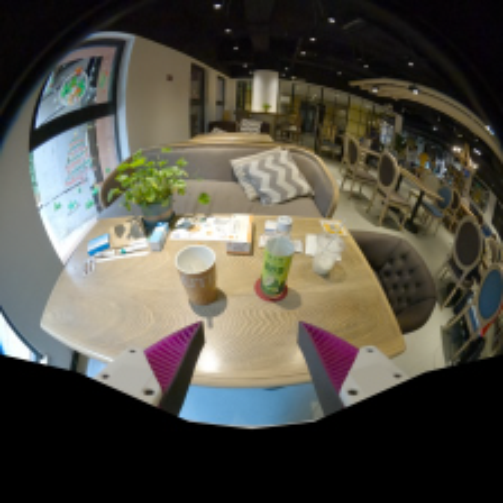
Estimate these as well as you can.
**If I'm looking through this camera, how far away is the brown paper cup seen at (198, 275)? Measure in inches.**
Roughly 15.2 inches.

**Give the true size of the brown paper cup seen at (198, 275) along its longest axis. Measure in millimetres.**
Roughly 139 millimetres at its longest.

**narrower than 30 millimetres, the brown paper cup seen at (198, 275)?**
no

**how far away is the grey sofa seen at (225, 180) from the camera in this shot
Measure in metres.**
1.589 metres from the camera.

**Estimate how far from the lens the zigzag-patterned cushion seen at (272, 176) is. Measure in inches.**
Around 51.9 inches.

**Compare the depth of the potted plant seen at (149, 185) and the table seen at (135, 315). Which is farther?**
Looks like the potted plant.

